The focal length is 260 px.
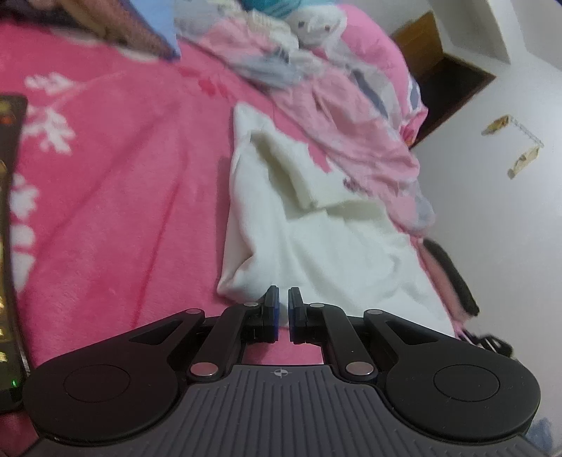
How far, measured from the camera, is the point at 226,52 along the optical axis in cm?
46.8

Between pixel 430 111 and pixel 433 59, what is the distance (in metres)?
0.719

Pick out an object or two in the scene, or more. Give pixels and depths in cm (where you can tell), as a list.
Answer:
- cream-white knit garment [316, 239]
- rumpled pink patterned quilt [351, 116]: 63.3 cm

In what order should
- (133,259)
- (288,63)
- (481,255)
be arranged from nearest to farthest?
(133,259) → (288,63) → (481,255)

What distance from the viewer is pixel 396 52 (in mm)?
726

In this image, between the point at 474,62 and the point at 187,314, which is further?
the point at 474,62

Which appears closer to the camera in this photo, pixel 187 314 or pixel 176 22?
pixel 187 314

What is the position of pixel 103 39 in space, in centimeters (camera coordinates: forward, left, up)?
(19.7, 21.6, 23.3)

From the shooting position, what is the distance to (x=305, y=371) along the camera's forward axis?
2.37 inches

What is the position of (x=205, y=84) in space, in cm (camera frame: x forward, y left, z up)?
(33.9, 11.4, 22.1)

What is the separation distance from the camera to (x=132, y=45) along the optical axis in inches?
9.34

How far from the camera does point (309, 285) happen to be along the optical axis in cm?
17.9

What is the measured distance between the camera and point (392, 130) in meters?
0.714

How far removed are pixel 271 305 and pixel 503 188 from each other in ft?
6.416

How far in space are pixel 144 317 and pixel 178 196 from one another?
0.083m

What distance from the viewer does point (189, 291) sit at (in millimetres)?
122

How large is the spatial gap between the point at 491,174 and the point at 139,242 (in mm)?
2063

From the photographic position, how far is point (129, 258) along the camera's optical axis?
10.5cm
